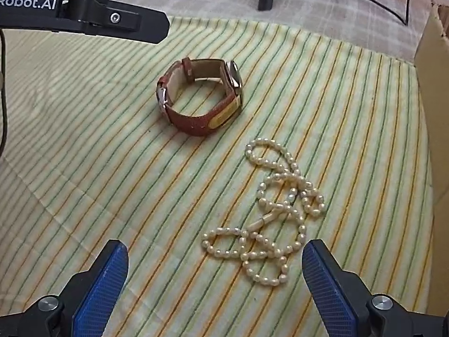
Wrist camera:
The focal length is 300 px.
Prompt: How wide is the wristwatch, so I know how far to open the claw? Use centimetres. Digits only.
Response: 5.4

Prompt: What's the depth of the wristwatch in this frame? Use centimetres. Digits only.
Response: 20.0

